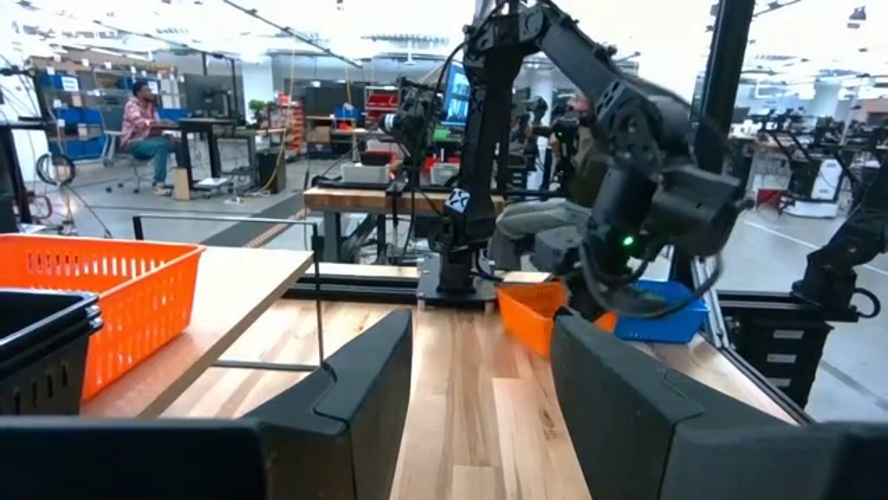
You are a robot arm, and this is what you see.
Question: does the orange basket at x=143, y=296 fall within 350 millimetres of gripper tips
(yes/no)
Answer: yes

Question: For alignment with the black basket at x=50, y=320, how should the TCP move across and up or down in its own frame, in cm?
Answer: left by 16.8 centimetres, down by 3.0 centimetres

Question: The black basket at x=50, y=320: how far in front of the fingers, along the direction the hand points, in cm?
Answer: 6.0 centimetres

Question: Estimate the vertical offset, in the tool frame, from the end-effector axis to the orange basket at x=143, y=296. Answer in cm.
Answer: down by 5.6 centimetres

